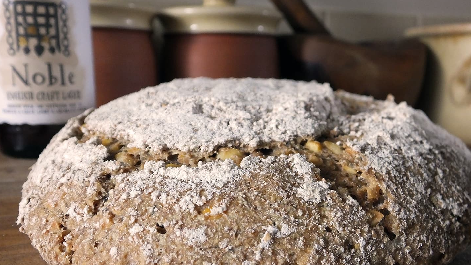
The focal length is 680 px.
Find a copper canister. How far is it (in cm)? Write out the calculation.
Pixel: (122, 48)
Edge pixels: (119, 1), (124, 94)
Size in the image = sqrt((124 - 119)**2 + (94 - 1)**2) = 93 px
Physical size ~ 7.1 cm
Distance = focal length * physical size / size in the image = 680 * 7.1 / 93 = 51.9 cm
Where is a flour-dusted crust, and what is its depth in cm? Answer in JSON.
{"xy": [252, 195], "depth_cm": 31.6}
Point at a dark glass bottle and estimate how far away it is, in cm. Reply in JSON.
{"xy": [25, 139], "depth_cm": 48.2}
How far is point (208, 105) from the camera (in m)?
0.349
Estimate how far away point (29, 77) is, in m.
0.458
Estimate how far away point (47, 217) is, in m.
0.332
